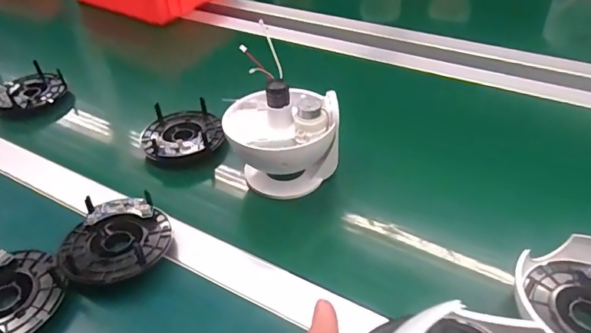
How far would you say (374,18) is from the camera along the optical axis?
1323 millimetres

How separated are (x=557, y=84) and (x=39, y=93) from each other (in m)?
0.826

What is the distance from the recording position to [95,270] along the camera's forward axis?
1.317 feet

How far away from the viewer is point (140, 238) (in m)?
0.431

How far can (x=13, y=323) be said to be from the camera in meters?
0.370

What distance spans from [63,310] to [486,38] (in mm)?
1219

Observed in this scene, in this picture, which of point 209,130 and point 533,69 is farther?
point 533,69

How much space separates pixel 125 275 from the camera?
400mm

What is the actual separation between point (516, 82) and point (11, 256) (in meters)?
0.797

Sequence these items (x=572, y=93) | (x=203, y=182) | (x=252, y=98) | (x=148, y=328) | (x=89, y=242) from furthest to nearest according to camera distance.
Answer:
1. (x=572, y=93)
2. (x=203, y=182)
3. (x=252, y=98)
4. (x=89, y=242)
5. (x=148, y=328)

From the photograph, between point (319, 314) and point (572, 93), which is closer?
point (319, 314)

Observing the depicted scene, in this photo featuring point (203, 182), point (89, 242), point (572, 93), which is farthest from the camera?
point (572, 93)

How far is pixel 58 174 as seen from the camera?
689 millimetres

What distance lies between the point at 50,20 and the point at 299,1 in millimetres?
745

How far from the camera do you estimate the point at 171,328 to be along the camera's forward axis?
38.3 cm

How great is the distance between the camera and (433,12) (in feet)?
4.208

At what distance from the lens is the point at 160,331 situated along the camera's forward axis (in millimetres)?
382

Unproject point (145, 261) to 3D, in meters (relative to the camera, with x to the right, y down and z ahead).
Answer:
(-0.135, 0.086, 0.409)

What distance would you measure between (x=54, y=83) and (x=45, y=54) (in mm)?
616

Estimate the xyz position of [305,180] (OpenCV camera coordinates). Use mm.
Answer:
(11, 16, 515)

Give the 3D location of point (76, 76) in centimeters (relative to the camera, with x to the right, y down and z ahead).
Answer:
(-60.3, -24.8, 124.8)

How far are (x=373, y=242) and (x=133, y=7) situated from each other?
0.659m

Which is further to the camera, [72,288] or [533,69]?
[533,69]
